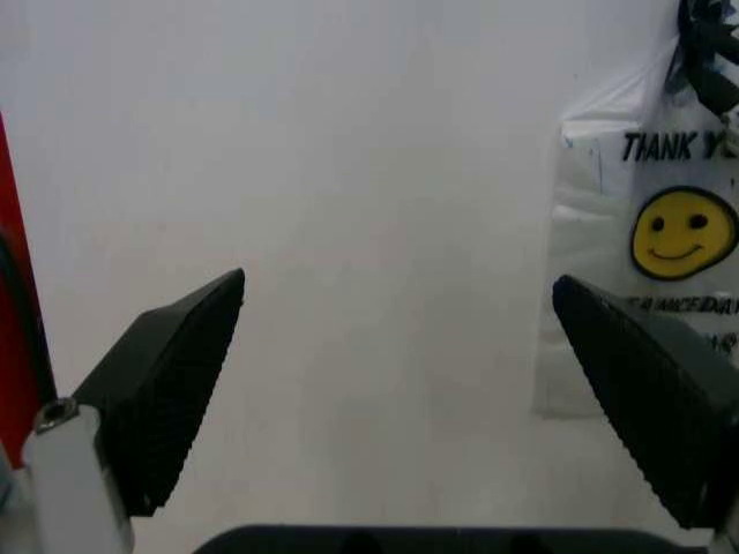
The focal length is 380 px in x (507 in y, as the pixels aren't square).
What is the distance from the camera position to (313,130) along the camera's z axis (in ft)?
1.434

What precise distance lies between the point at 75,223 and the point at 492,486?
60.2 cm

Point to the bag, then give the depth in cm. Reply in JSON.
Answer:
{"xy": [658, 231], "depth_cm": 45.4}

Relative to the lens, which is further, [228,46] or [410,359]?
[410,359]

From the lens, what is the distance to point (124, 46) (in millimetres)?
417

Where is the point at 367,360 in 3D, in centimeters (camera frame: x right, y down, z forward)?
(0.1, 7.8, 49.3)

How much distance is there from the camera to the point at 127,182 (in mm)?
445

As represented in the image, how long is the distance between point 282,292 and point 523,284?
305 millimetres

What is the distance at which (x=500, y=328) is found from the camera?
19.13 inches

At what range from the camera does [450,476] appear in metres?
0.527

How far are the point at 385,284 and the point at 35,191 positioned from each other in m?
0.429

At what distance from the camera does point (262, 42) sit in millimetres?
418

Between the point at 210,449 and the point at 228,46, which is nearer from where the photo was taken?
the point at 228,46

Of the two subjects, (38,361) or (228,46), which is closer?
(228,46)

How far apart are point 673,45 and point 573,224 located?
0.585 ft

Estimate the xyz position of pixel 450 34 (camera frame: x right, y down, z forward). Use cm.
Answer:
(9.4, -20.9, 42.0)

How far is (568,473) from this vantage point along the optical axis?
0.529 meters

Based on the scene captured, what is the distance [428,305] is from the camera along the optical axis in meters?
0.479
